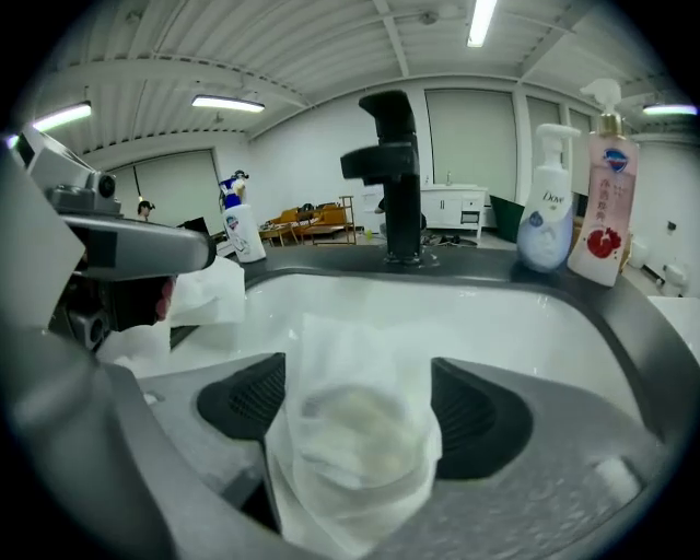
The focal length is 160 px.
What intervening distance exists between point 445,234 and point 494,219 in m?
1.049

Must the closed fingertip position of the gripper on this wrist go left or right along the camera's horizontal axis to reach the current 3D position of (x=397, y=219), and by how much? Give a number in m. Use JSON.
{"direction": "right", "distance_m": 0.060}

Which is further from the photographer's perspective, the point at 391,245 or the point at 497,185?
the point at 497,185

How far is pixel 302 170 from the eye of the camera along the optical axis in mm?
3159

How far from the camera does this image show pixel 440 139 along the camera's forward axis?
2138 millimetres

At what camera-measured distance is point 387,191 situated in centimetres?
18.6

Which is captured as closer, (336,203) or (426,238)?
(426,238)

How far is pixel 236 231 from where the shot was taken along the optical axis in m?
0.273

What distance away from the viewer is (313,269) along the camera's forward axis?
0.237 metres

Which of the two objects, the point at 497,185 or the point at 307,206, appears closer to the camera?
the point at 497,185

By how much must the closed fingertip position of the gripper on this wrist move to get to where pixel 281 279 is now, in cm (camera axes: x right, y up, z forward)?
(-10.9, 4.6, 14.4)

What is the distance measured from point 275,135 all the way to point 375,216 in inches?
120.41

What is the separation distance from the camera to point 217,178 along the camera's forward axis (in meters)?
2.789

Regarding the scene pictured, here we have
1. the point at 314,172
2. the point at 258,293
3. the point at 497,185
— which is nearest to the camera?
the point at 258,293

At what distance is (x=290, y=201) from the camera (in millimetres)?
3648

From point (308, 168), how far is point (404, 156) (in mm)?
3785

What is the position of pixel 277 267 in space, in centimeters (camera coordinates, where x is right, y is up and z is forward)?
(-12.9, 1.2, 26.2)

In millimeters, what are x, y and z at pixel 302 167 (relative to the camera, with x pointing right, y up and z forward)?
(-1127, 2303, 3128)

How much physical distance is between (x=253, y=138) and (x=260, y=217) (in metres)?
2.044

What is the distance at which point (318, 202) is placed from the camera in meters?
3.418

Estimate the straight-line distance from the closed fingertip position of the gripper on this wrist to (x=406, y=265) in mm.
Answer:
143

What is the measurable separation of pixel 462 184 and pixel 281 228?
10.735 ft

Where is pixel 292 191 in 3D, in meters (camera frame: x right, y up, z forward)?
(-1.448, 1.931, 3.499)

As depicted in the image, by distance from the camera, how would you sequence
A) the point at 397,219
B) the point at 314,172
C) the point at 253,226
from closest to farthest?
1. the point at 397,219
2. the point at 253,226
3. the point at 314,172

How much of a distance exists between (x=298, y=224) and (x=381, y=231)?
5.392 ft

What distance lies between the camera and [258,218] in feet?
12.966
